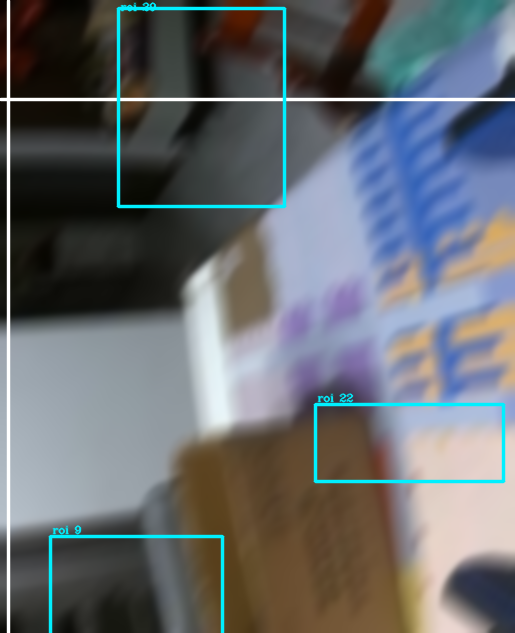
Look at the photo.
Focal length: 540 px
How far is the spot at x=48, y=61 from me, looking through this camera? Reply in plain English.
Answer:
Close to 2.44 metres.
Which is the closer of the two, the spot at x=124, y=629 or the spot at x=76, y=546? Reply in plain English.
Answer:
The spot at x=76, y=546.
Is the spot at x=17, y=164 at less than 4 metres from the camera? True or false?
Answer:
true
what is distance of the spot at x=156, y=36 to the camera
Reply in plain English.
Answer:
Somewhere near 2.33 metres.
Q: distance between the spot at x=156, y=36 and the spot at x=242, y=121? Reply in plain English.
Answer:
Close to 0.63 metres.
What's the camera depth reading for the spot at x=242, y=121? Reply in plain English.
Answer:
Depth: 2.34 metres.
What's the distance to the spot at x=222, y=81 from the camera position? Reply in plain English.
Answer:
Estimated at 2.53 metres.
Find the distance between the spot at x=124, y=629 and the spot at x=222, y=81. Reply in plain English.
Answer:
Just about 3.39 metres.
